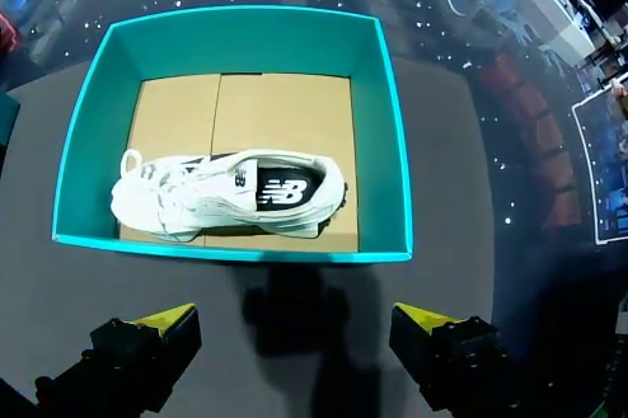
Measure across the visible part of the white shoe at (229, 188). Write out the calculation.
True size ≈ 7.5 cm
Edge pixels: (229, 154), (229, 228)
Apparent size = 228 - 154 = 74 px
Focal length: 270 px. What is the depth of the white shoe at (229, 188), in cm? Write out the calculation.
Depth = focal length × true size / apparent size = 270 × 7.5 / 74 = 27.4 cm
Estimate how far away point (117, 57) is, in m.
0.278
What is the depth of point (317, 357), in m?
0.341
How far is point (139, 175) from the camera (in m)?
0.289
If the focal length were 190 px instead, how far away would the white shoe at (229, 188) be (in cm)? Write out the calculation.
Depth = focal length × true size / apparent size = 190 × 7.5 / 74 = 19.3 cm
